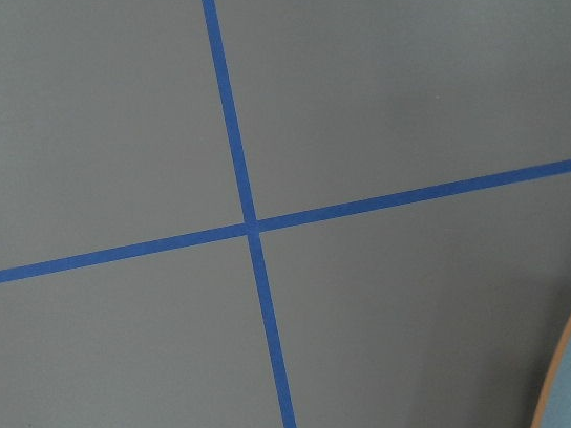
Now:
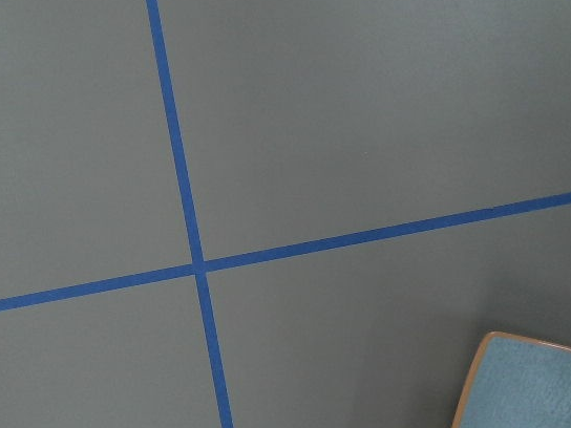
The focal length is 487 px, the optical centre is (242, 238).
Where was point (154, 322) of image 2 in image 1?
[204, 287]
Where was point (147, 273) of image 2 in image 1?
[195, 233]
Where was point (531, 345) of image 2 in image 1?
out of view
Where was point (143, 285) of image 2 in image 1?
[190, 247]
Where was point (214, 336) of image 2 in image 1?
[269, 301]
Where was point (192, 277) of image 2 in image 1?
[244, 238]
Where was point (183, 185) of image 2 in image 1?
[232, 136]
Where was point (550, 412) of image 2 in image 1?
out of view
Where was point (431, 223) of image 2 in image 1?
[510, 177]
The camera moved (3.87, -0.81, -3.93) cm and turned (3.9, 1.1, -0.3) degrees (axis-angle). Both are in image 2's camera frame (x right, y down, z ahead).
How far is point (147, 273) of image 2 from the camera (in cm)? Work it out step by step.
Same point in image 1: (195, 233)
Lens distortion: small
Without the rotation = (195, 233) rotated by (-3.9, -1.1, 0.3) degrees = (185, 266)
Parallax in x = 185 - 147 = 38 px
Pixels from centre = 185 - 242 = -57 px
Depth = (focal length * move right - pixels from centre * move ahead) / parallax = (487 * 3.87 - (-57) * (-3.93)) / 38 = (1884.69 - 224.01) / 38 = 1660.68 / 38 = 43.7 cm
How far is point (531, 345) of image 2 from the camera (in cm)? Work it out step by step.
Same point in image 1: out of view, so can't triangulate
Depth by eye ≈ 37.4 cm
